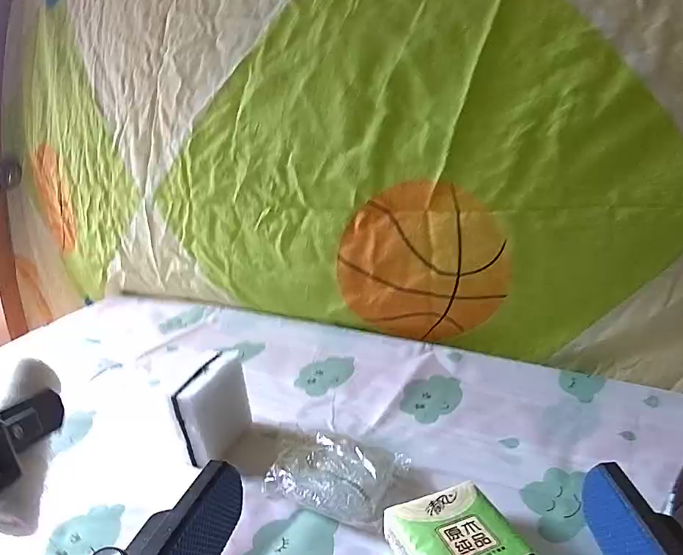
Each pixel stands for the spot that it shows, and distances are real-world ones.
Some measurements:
Input: Tell me how far it is between pixel 615,400 and pixel 308,427.
Output: Estimated: 9.4 inches.
Input: Find the depth of pixel 264,373.
Output: Pixel 264,373 sits about 14.7 inches away.
Input: Need the closer of pixel 323,503 and pixel 398,534 to the camera.
Output: That would be pixel 398,534.
